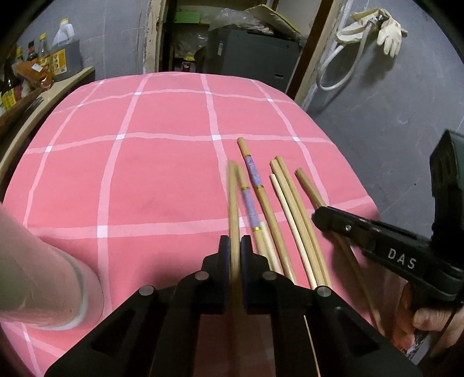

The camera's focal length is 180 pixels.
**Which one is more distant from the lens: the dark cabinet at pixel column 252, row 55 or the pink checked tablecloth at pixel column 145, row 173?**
Probably the dark cabinet.

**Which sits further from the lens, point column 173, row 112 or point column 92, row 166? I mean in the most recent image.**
That's point column 173, row 112.

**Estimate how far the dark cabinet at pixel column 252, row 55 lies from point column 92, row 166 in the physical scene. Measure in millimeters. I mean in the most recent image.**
approx 1079 mm

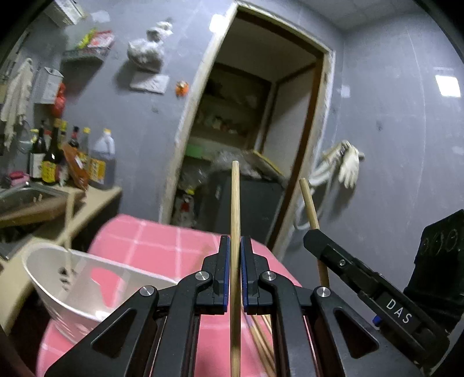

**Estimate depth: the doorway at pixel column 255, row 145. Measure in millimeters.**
It's about 2093 mm away.

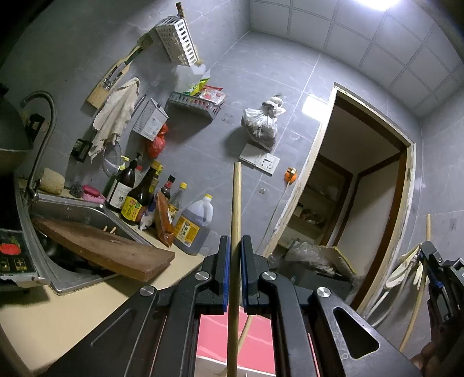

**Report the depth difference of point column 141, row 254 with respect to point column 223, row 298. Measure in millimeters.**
Around 282 mm, I think.

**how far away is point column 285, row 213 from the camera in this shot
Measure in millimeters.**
I'd say 772 mm.

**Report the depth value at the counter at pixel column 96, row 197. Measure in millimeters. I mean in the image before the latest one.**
Looks like 529 mm.

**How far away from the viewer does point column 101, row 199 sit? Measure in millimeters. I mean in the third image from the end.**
Somewhere near 117 mm.

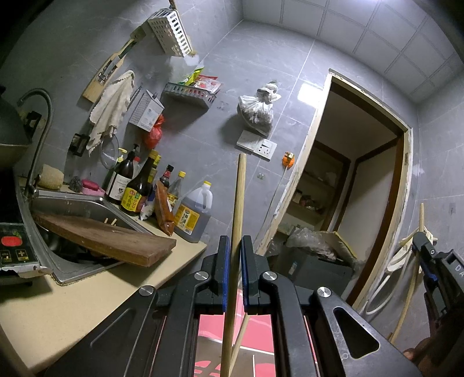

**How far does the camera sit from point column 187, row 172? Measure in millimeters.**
Close to 814 mm.

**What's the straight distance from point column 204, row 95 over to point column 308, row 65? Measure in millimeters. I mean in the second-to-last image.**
roughly 741 mm

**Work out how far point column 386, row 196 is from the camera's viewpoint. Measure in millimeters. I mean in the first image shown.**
I'd estimate 506 mm.

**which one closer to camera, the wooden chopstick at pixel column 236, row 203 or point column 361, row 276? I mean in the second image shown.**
Point column 361, row 276 is nearer.

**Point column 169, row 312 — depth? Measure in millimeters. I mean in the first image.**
Roughly 55 mm.

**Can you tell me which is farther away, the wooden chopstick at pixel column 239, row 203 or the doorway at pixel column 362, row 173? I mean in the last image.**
Looks like the doorway.

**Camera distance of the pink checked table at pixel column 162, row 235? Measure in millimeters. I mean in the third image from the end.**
Its depth is about 437 mm.

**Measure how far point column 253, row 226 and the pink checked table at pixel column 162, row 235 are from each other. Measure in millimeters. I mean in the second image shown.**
Best guess: 1038 mm.

